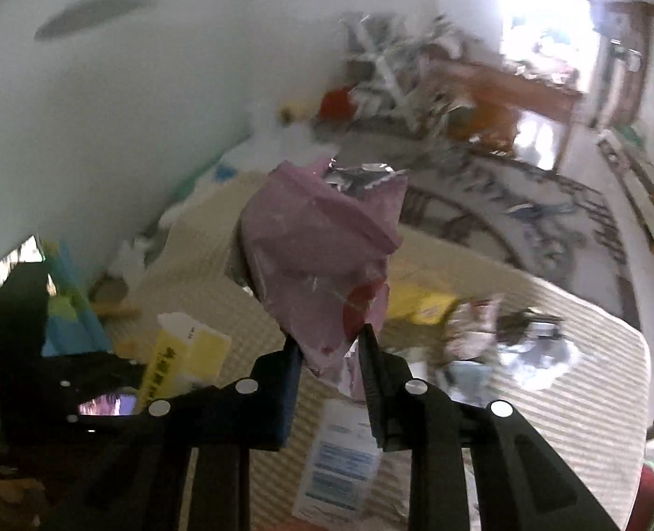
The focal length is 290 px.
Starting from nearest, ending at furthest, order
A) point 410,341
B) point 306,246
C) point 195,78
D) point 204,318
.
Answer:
1. point 306,246
2. point 410,341
3. point 204,318
4. point 195,78

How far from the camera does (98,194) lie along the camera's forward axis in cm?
36.7

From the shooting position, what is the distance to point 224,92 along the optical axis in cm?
53.7

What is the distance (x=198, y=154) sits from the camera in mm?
546

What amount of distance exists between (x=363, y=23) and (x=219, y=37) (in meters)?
0.727

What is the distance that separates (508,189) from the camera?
1.443 feet

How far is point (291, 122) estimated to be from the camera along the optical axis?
43.9 cm

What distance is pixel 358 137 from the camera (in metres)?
0.600

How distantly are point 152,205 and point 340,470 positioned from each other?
548 mm

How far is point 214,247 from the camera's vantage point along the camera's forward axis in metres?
0.369

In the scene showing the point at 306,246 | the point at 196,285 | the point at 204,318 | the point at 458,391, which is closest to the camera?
the point at 306,246

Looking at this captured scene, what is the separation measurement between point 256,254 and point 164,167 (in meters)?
0.513

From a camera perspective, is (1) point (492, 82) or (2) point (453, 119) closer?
(1) point (492, 82)

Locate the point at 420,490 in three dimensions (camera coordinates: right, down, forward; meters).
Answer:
(0.020, 0.049, 0.045)

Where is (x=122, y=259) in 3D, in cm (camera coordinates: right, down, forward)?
(-36.8, -1.0, 41.7)

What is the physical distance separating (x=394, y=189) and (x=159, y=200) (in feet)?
1.756

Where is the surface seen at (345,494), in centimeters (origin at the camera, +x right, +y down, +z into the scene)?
(1.5, 19.7, 18.7)

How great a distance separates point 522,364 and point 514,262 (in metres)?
0.174

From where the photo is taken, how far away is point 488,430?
0.060 meters

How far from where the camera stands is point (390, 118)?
38.31 inches

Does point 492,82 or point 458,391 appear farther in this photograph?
point 492,82

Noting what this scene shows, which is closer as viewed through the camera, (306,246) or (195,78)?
(306,246)

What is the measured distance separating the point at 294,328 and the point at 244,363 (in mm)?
207
